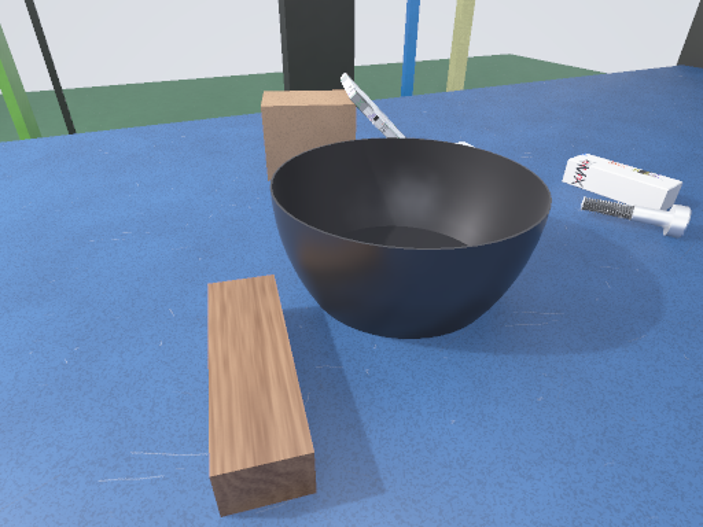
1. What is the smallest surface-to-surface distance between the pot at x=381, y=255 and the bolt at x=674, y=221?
Around 99 mm
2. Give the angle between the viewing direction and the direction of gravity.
Around 57 degrees
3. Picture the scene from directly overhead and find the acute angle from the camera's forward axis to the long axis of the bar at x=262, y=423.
Around 16 degrees
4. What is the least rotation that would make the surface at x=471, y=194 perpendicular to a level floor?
Around 14 degrees
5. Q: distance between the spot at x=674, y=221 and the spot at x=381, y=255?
Around 249 mm
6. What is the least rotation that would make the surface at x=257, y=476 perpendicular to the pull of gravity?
Around 90 degrees
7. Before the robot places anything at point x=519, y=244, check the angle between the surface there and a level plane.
Around 87 degrees
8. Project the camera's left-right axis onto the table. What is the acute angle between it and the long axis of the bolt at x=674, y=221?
Around 27 degrees
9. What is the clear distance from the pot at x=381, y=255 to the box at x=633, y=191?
Around 153 mm
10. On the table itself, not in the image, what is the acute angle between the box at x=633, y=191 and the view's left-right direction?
Around 53 degrees
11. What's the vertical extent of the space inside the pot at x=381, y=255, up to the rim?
Around 59 mm
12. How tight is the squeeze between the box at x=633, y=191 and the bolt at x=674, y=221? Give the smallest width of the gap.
Around 21 mm
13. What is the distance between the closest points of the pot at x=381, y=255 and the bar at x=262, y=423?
Around 11 mm
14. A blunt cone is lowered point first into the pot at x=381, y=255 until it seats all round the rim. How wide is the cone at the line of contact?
Around 145 mm
